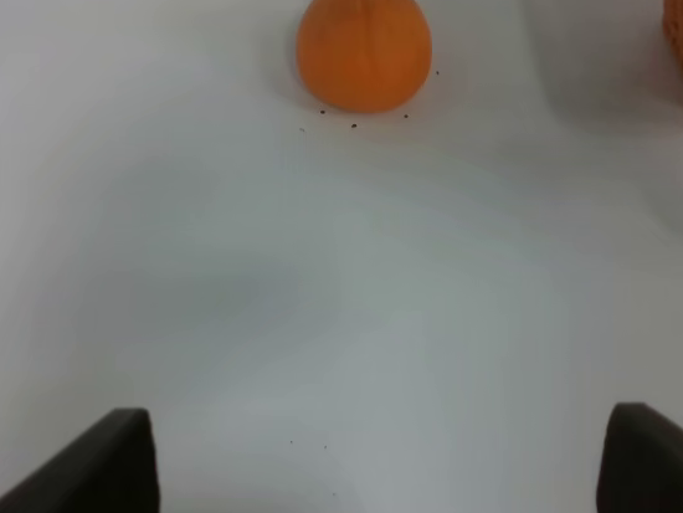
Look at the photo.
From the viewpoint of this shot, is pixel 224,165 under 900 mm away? yes
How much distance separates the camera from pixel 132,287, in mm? 419 mm
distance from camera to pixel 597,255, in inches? 16.3 in
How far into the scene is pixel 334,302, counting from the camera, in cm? 40.8 cm
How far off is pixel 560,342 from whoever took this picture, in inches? 15.3 in
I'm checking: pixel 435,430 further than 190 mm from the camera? yes
